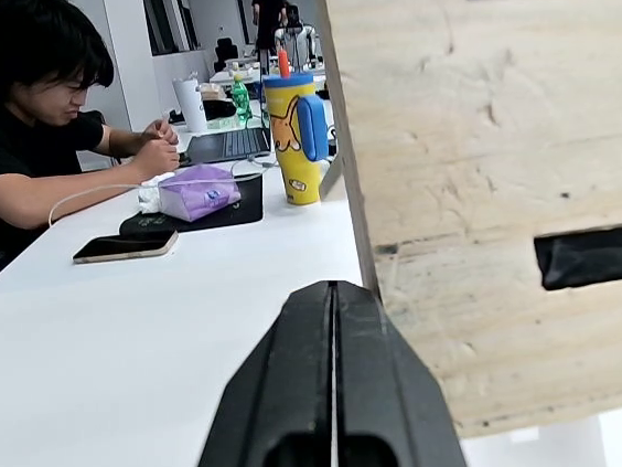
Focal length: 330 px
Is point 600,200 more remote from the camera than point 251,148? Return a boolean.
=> False
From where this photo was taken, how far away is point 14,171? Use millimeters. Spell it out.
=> Six hundred ninety millimetres
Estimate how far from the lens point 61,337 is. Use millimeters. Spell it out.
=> Three hundred seventy-seven millimetres
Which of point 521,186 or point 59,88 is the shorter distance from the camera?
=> Point 521,186
